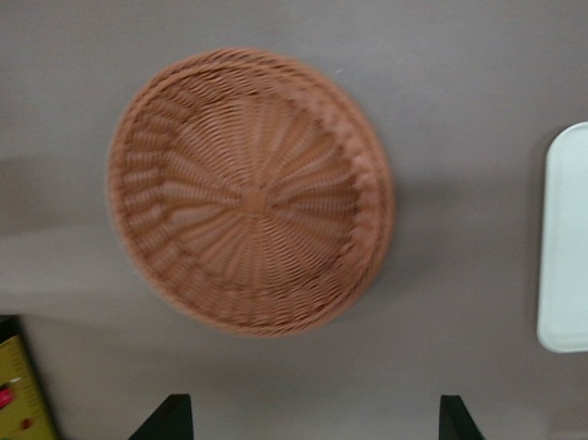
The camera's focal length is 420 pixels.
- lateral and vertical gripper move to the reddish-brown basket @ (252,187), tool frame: left 9.4cm, up 8.8cm
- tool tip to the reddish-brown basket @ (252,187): 34.4cm
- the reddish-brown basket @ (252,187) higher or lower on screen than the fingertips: higher
